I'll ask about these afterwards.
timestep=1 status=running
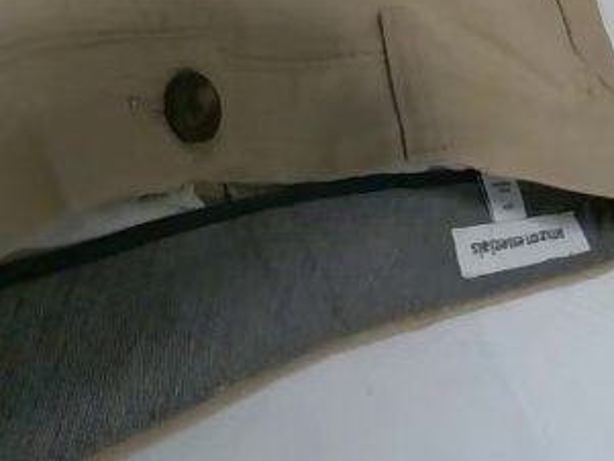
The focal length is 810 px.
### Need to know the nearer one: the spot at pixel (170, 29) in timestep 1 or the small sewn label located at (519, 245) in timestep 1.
the spot at pixel (170, 29) in timestep 1

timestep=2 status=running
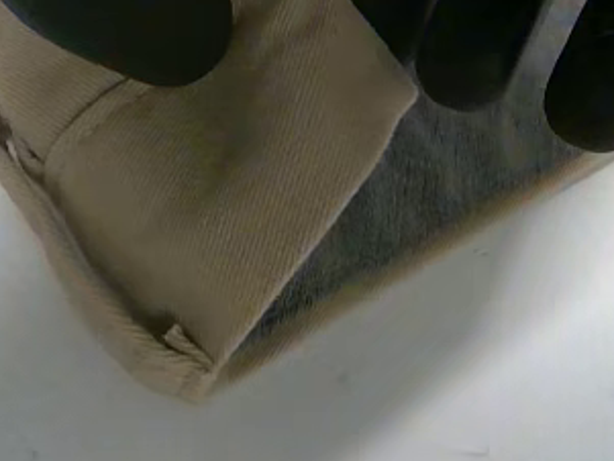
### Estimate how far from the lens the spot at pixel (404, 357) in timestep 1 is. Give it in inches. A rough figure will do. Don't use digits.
nine inches

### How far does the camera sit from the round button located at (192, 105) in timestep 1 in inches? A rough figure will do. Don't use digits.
eight inches

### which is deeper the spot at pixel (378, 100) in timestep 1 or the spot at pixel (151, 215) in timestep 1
the spot at pixel (378, 100) in timestep 1

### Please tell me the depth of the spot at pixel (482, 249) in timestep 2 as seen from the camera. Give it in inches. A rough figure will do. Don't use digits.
six inches

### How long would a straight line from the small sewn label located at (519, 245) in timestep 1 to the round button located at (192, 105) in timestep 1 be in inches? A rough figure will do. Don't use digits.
five inches

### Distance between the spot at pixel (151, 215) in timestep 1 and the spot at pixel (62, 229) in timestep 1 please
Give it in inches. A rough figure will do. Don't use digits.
one inch

